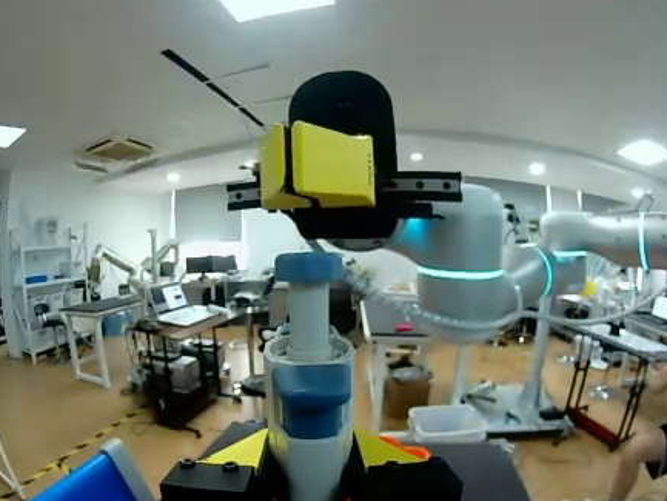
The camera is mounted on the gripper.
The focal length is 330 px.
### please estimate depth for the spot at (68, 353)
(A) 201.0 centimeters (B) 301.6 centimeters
B

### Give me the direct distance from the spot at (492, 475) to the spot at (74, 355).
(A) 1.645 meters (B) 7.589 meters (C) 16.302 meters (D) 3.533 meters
D

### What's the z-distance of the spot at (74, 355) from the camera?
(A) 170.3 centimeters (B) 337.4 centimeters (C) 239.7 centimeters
C

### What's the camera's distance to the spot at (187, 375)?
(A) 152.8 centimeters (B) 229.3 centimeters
B

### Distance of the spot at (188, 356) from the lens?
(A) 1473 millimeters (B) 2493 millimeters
B

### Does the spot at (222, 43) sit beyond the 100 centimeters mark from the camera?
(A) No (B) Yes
B

